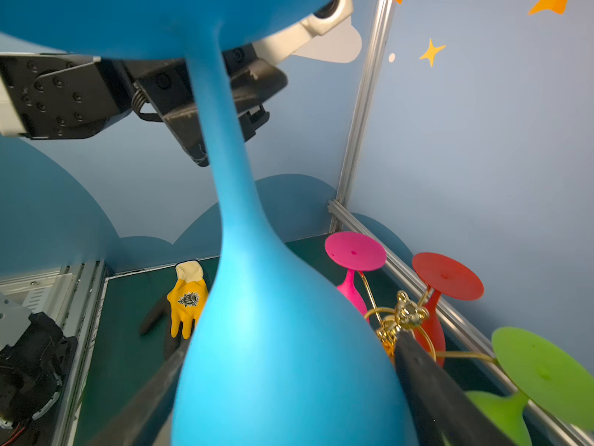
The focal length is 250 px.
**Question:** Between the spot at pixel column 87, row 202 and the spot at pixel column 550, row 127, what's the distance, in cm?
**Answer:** 91.9cm

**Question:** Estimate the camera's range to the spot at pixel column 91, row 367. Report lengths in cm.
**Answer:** 45.9cm

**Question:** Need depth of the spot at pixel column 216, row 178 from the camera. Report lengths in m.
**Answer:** 0.074m

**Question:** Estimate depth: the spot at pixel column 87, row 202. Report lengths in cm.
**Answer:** 57.5cm

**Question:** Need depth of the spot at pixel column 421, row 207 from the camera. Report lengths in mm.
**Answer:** 630mm

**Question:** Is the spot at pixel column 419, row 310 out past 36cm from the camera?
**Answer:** no

